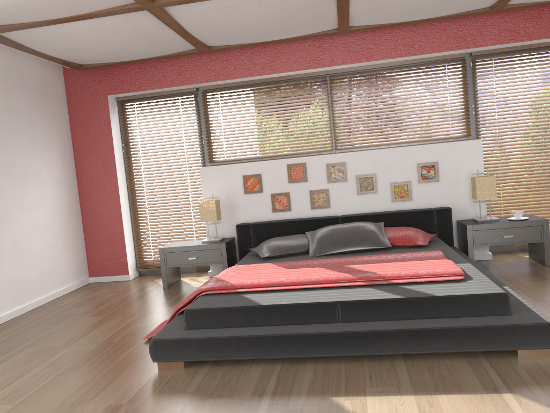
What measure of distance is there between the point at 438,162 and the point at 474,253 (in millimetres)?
980

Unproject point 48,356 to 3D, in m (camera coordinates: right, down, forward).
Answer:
(-1.52, 1.00, 3.18)

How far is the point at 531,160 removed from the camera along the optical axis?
4887 mm

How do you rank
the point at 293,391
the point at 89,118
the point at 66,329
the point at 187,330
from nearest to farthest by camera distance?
the point at 293,391 < the point at 187,330 < the point at 66,329 < the point at 89,118

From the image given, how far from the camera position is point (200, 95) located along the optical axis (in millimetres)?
5384

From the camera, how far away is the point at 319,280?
121 inches

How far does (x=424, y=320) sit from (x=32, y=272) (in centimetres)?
373

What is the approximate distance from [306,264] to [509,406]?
6.17 feet

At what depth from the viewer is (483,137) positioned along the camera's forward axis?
4940 millimetres

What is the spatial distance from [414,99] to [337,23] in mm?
1228

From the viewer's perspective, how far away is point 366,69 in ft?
16.7

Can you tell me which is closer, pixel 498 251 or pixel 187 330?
pixel 187 330

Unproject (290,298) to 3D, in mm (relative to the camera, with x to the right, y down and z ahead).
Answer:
(96, 554, 2884)

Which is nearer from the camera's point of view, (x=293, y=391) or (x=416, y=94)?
(x=293, y=391)

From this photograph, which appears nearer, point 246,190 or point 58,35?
point 58,35

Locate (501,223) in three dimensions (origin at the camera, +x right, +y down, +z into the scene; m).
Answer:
(2.05, 0.15, 4.31)

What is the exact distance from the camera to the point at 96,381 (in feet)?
8.84

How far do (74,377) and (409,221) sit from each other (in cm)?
324

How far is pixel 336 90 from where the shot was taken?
204 inches

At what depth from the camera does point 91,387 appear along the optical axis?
262 cm

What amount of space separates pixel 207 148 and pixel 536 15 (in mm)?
3597

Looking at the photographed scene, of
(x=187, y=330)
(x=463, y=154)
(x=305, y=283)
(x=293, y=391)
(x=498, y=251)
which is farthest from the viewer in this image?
(x=498, y=251)

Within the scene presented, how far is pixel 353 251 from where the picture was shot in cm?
411
